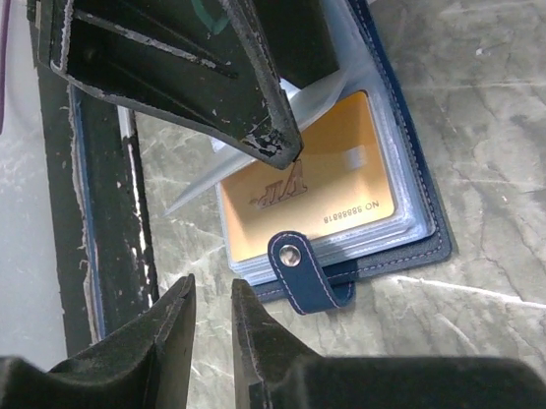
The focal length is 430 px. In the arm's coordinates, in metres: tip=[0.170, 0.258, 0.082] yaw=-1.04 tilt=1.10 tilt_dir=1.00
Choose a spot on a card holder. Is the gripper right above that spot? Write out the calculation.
Card holder: at (317, 287)
Spot straight below the gripper: (292, 280)
Error right in the picture: about 0.009 m
Error up in the picture: about -0.003 m
Picture right, in the arm's axes = (cos(yaw), sin(yaw)) = (cos(-1.04), sin(-1.04)) = (0.506, -0.862)
Picture up, in the arm's axes = (-sin(yaw), cos(yaw)) = (0.862, 0.506)
Move = error right * picture right + error up * picture up = 0.009 * (0.506, -0.862) + (-0.003) * (0.862, 0.506) = (0.002, -0.009) m
Target = tip + move = (0.170, 0.258) + (0.002, -0.009) = (0.172, 0.249) m
Length of the move = sqrt(0.002^2 + (-0.009)^2) = 0.009 m
Lined up (within 0.02 m)? 0.009 < 0.02, so yes
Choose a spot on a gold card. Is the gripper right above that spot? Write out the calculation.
Gold card: at (323, 197)
Spot straight below the gripper: (292, 280)
Error right in the picture: about 0.011 m
Error up in the picture: about 0.036 m
Picture right, in the arm's axes = (cos(yaw), sin(yaw)) = (cos(-1.04), sin(-1.04)) = (0.506, -0.862)
Picture up, in the arm's axes = (-sin(yaw), cos(yaw)) = (0.862, 0.506)
Move = error right * picture right + error up * picture up = 0.011 * (0.506, -0.862) + 0.036 * (0.862, 0.506) = (0.037, 0.009) m
Target = tip + move = (0.170, 0.258) + (0.037, 0.009) = (0.207, 0.267) m
Length of the move = sqrt(0.037^2 + 0.009^2) = 0.038 m
Lined up (within 0.02 m)? 0.038 >= 0.02, so no
